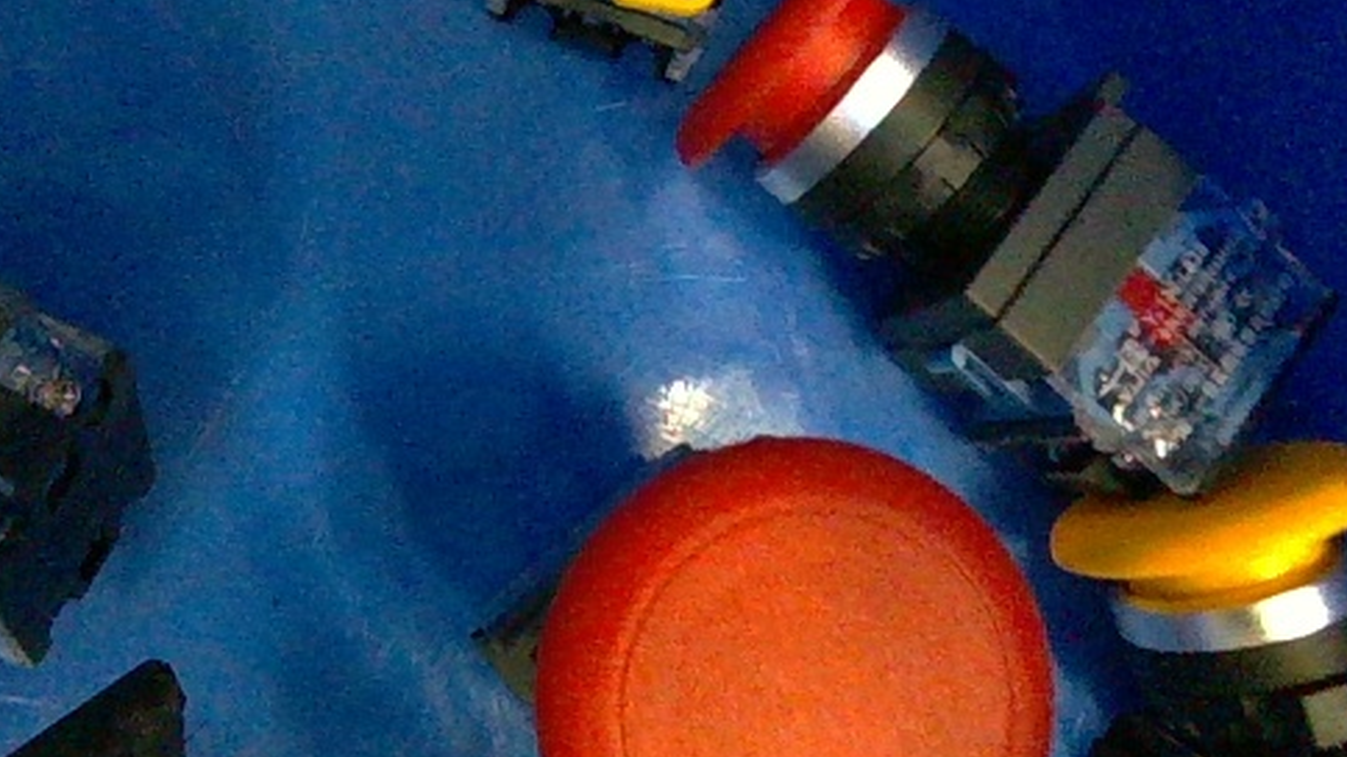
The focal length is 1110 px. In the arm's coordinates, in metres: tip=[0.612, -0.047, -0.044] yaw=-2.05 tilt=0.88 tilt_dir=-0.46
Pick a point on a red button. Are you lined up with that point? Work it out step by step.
Red button: pixel (794, 691)
Where the gripper would land, going straight down: (633, 711)
Gap right in the picture ≈ 0.009 m
Gap up in the picture ≈ -0.003 m
Picture right, in the arm's axes = (cos(yaw), sin(yaw)) = (cos(-2.05), sin(-2.05)) = (-0.461, -0.887)
Picture up, in the arm's axes = (-sin(yaw), cos(yaw)) = (0.887, -0.461)
Move = gap right · picture right + gap up · picture up = 0.009 · (-0.461, -0.887) + (-0.003) · (0.887, -0.461) = (-0.007, -0.007) m
Target = tip + move = (0.612, -0.047) + (-0.007, -0.007) = (0.605, -0.054) m
Distance to move = √((-0.007)² + (-0.007)²) = 0.010 m
Lined up (within 0.02 m)? 0.010 < 0.02, so yes
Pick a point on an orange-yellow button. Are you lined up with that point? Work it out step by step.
Orange-yellow button: pixel (1220, 524)
Where the gripper would land, going straight down: (633, 711)
Gap right in the picture ≈ 0.069 m
Gap up in the picture ≈ 0.025 m
Picture right, in the arm's axes = (cos(yaw), sin(yaw)) = (cos(-2.05), sin(-2.05)) = (-0.461, -0.887)
Picture up, in the arm's axes = (-sin(yaw), cos(yaw)) = (0.887, -0.461)
Move = gap right · picture right + gap up · picture up = 0.069 · (-0.461, -0.887) + 0.025 · (0.887, -0.461) = (-0.010, -0.073) m
Target = tip + move = (0.612, -0.047) + (-0.010, -0.073) = (0.602, -0.120) m
Distance to move = √((-0.010)² + (-0.073)²) = 0.074 m
Lined up (within 0.02 m)? 0.074 ≥ 0.02, so no
